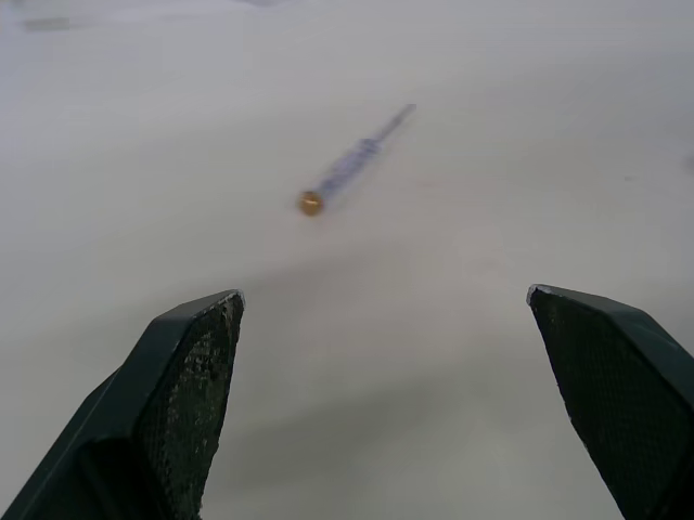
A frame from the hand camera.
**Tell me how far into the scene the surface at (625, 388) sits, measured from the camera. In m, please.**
0.070 m

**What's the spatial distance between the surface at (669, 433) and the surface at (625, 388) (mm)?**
10 mm

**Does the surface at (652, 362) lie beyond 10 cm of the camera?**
no

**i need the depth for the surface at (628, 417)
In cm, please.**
6.9 cm

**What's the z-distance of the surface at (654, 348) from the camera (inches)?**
2.6 in

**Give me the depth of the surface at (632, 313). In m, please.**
0.075 m

